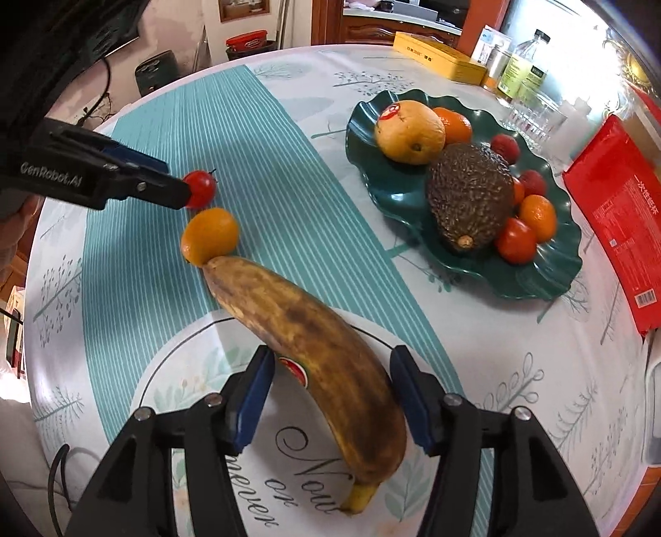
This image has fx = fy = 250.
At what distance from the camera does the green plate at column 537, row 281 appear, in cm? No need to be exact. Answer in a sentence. The distance between the lens and the green plate at column 537, row 281 is 13 cm.
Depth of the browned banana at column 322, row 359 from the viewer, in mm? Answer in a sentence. The browned banana at column 322, row 359 is at a depth of 98 mm.
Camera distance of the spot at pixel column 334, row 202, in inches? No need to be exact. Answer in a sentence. The camera sees the spot at pixel column 334, row 202 at a depth of 7 in.
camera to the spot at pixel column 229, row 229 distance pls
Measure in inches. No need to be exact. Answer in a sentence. The spot at pixel column 229, row 229 lies at roughly 5 in from the camera.
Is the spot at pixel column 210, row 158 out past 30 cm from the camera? No
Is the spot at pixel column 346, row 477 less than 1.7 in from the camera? No
